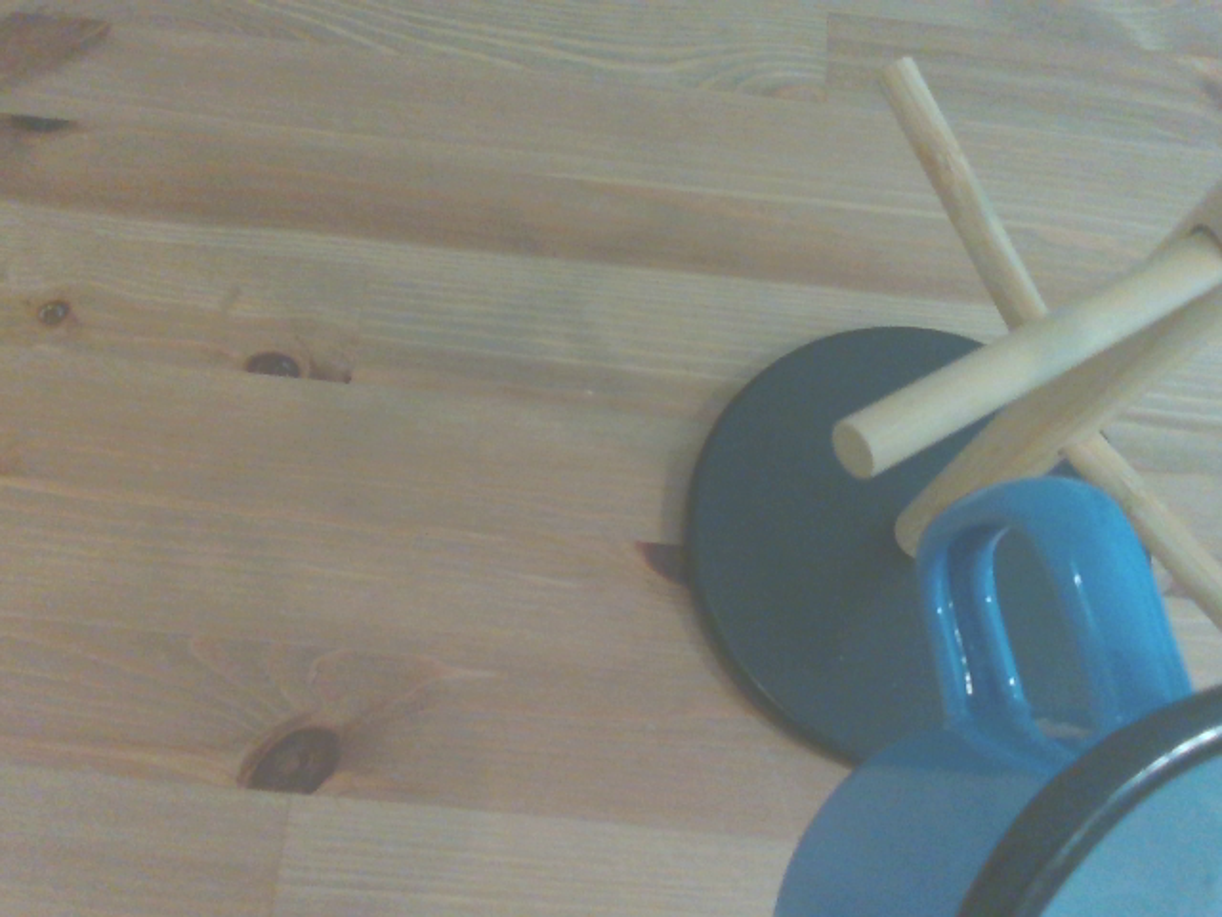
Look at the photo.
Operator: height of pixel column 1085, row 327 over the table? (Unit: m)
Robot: Approx. 0.22 m
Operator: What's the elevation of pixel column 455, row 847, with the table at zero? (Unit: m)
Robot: Approx. 0.00 m
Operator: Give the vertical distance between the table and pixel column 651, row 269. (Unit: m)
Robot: Approx. 0.00 m
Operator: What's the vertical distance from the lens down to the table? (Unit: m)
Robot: Approx. 0.38 m
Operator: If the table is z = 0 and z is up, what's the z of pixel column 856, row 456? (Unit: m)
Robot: Approx. 0.22 m
